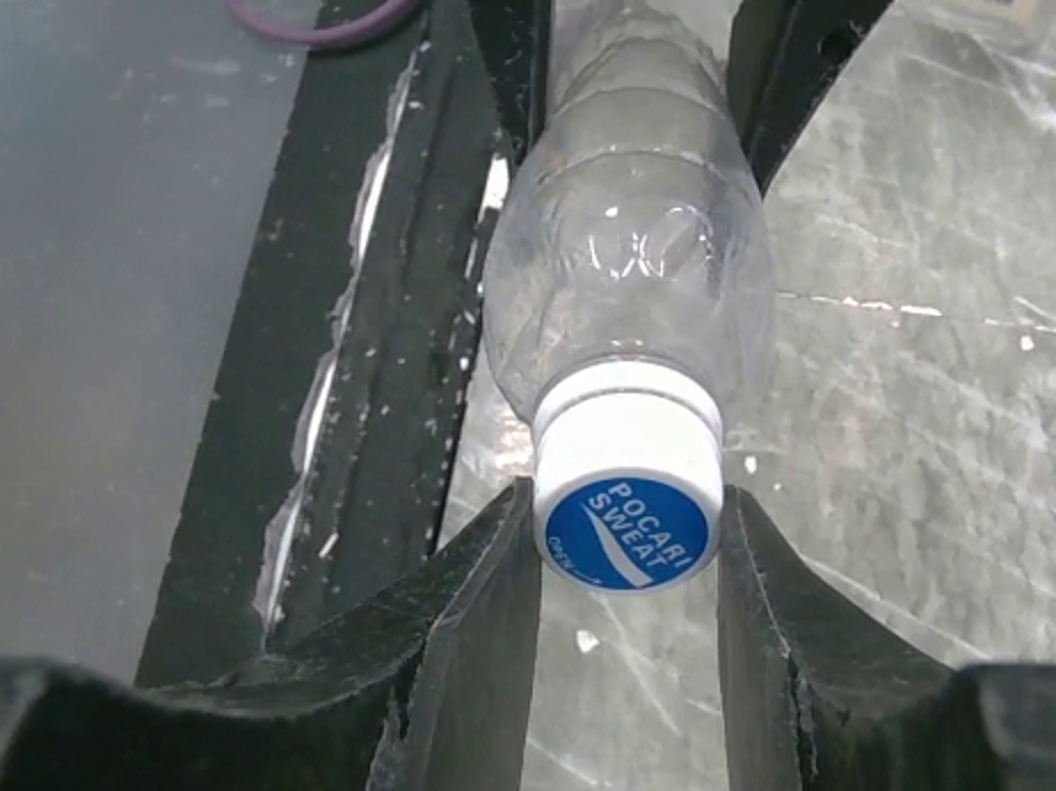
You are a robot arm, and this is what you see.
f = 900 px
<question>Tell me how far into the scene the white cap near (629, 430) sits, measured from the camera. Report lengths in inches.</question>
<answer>5.2 inches, roughly.</answer>
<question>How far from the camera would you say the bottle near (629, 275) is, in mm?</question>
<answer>I'd say 154 millimeters.</answer>
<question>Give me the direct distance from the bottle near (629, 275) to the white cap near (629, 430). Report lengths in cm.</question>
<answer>Best guess: 3.4 centimeters.</answer>
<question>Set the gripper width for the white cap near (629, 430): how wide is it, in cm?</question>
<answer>roughly 2.8 centimeters</answer>
